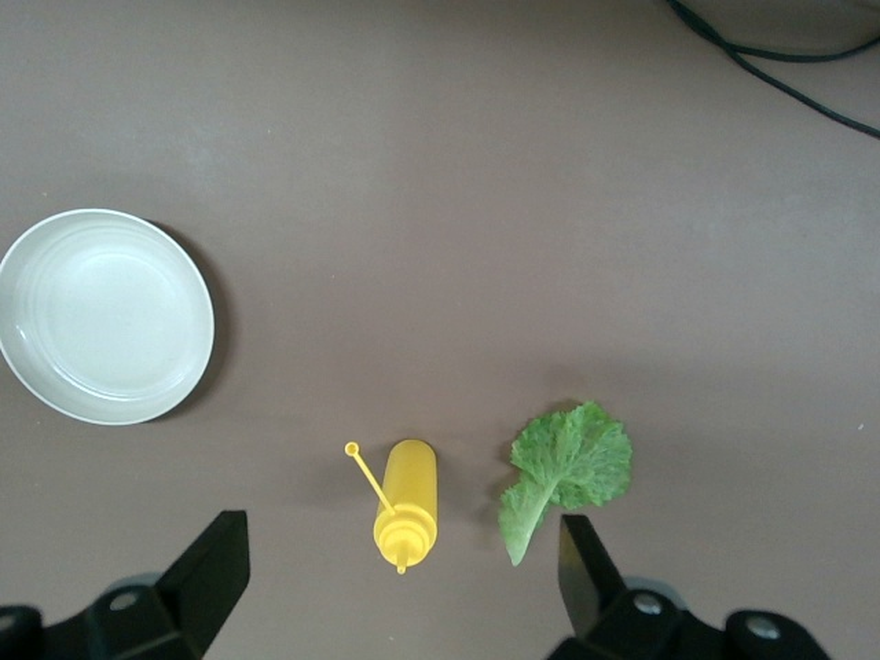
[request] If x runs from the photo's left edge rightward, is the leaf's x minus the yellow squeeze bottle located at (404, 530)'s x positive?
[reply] yes
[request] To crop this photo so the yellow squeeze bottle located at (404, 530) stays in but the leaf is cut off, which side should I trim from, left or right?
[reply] right
